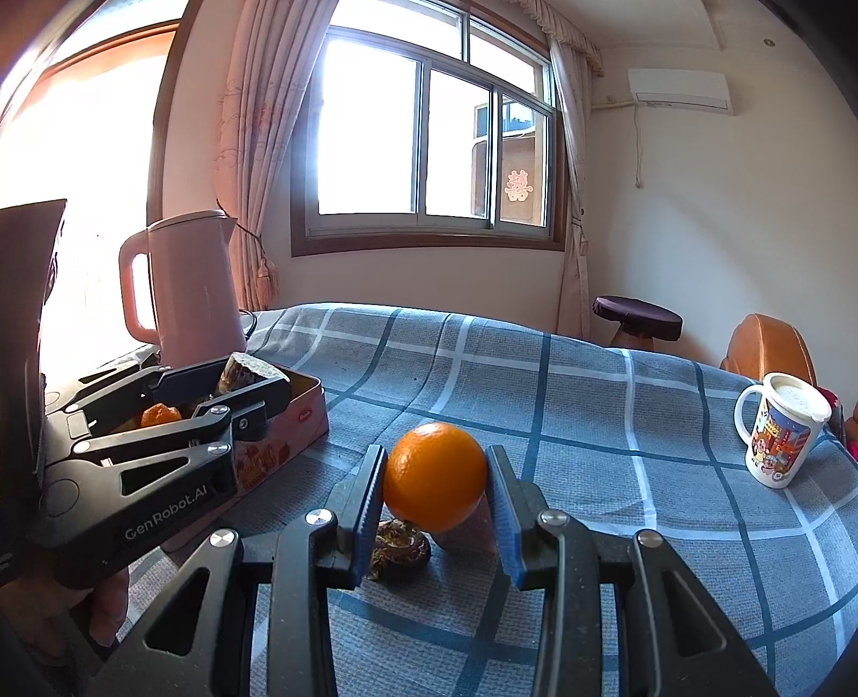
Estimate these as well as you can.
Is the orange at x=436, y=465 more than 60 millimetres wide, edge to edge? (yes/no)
no
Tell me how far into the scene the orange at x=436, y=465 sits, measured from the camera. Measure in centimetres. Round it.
about 10 centimetres
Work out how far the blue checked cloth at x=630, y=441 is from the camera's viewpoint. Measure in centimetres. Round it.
about 29 centimetres
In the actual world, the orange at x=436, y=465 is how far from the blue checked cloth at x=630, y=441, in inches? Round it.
about 11 inches
